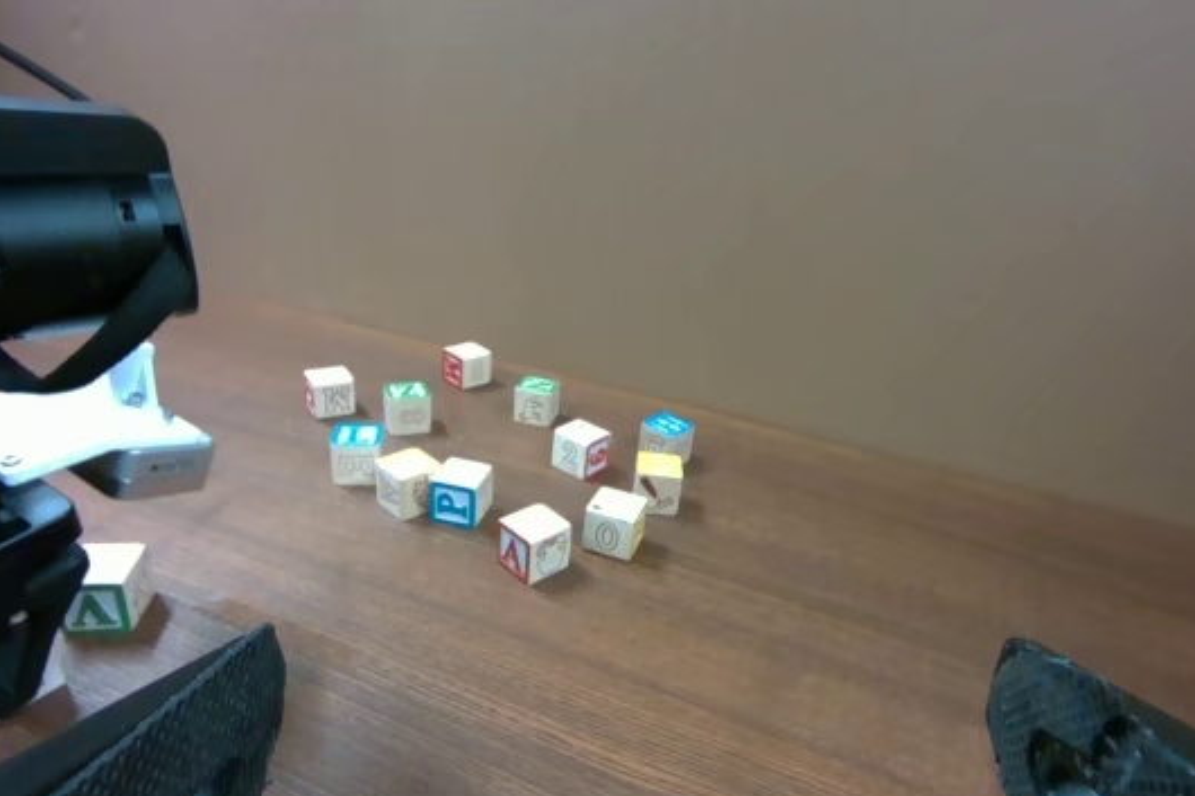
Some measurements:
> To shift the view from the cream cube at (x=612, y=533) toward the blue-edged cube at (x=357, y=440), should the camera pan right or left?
left
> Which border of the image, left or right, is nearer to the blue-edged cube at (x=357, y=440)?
left
